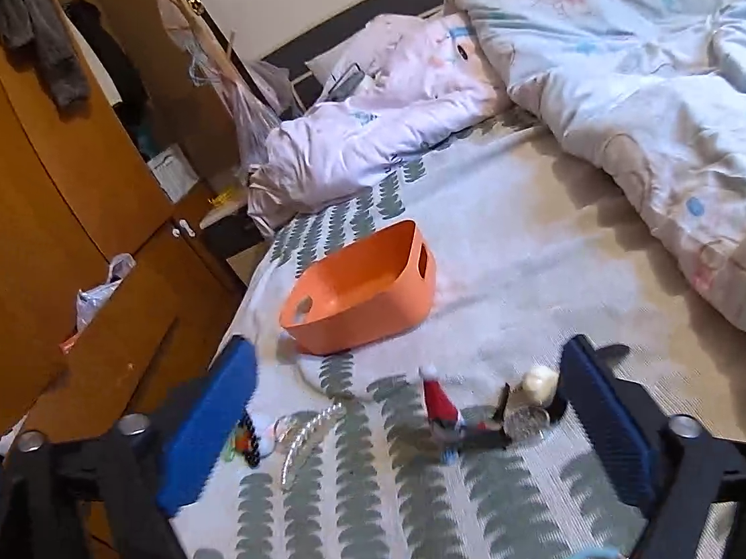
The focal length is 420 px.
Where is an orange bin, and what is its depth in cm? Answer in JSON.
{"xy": [333, 316], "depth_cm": 44.6}
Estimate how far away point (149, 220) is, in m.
1.379
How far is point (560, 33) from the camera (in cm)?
83.6
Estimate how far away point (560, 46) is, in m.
0.797
